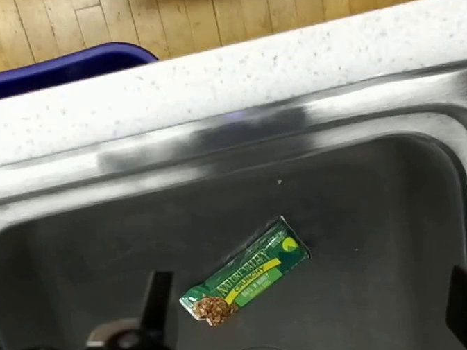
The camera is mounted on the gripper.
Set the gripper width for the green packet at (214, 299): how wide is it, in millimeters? 44 millimeters
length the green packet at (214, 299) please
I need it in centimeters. 12.6 centimeters
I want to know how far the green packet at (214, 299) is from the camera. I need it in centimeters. 49.3 centimeters
